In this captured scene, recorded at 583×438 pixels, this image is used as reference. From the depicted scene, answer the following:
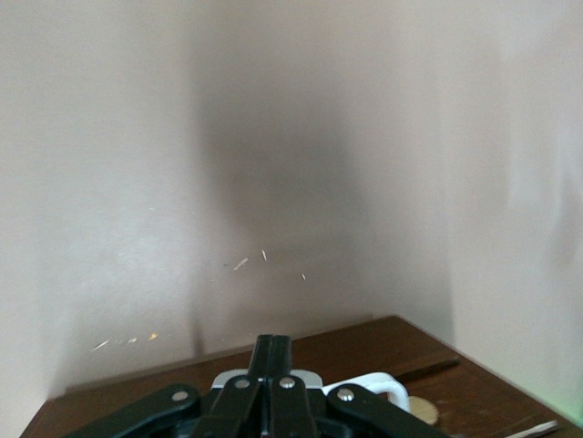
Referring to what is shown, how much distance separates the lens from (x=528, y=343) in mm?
459

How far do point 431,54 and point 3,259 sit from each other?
44.9 cm

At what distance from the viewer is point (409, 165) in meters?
0.38

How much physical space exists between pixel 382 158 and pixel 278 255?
0.15m

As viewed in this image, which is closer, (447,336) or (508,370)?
(447,336)

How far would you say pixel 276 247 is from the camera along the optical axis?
0.35 meters

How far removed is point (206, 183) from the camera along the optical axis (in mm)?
325

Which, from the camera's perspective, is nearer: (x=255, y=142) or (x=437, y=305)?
(x=255, y=142)

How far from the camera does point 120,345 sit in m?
0.32

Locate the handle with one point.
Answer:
[369, 388]

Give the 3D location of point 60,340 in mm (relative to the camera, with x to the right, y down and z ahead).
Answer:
(-202, 102, 302)

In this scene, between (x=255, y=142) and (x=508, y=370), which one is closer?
(x=255, y=142)

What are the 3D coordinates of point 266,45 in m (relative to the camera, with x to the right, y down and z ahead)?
(-0.026, -0.166, 0.328)

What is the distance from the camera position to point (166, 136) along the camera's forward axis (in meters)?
0.31

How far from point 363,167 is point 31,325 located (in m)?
0.34

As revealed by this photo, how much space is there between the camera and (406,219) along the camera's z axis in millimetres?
389

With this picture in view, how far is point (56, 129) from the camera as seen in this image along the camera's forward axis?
0.29m

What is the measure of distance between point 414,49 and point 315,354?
1.070ft
